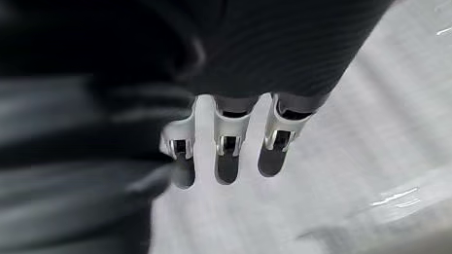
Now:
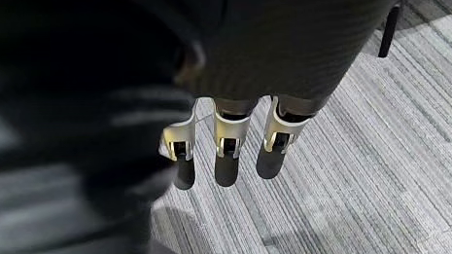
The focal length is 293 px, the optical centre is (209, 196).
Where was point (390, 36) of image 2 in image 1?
hidden
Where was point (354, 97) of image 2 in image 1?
hidden
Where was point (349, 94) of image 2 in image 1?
hidden
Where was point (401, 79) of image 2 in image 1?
hidden
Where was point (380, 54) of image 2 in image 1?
hidden
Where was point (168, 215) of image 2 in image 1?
hidden
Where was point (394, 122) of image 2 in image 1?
hidden
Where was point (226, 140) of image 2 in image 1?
on the gripper
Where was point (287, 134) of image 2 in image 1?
on the gripper
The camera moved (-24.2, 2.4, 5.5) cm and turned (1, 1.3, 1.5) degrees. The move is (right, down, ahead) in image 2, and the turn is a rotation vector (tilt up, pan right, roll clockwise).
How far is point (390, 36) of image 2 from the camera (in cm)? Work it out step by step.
In image 1: hidden, so can't triangulate
Depth ~ 59.5 cm
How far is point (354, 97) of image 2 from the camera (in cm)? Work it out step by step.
In image 1: hidden, so can't triangulate
Depth ~ 61.0 cm
